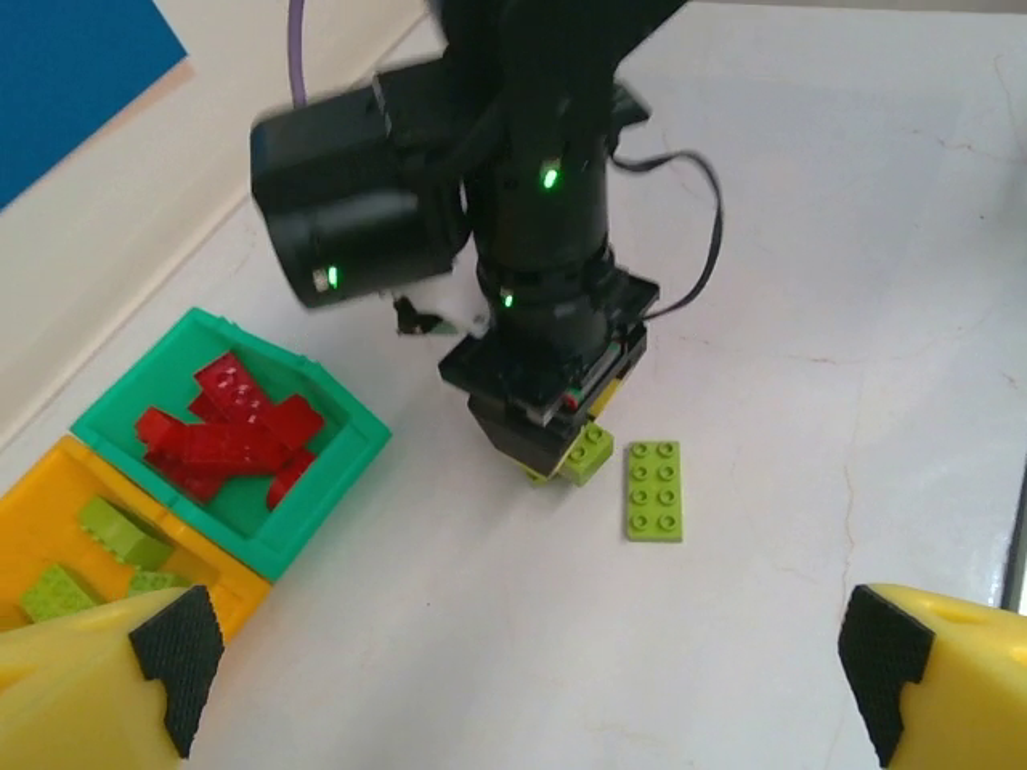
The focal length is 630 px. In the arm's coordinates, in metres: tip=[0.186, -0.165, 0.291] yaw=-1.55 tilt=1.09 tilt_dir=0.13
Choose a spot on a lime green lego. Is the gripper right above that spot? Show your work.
Lime green lego: at (653, 461)
Spot straight below the gripper: below the picture
Offset right in the picture ≈ 0.024 m
Offset up in the picture ≈ 0.166 m
Picture right, in the arm's axes = (cos(yaw), sin(yaw)) = (cos(-1.55), sin(-1.55)) = (0.021, -1.000)
Picture up, in the arm's axes = (-sin(yaw), cos(yaw)) = (1.000, 0.021)
Move = offset right × picture right + offset up × picture up = 0.024 × (0.021, -1.000) + 0.166 × (1.000, 0.021) = (0.167, -0.021) m
Goal = tip + move = (0.186, -0.165) + (0.167, -0.021) = (0.353, -0.186) m
Distance to move = √(0.167² + (-0.021)²) = 0.168 m
Lined up (within 0.02 m)? 0.168 ≥ 0.02, so no
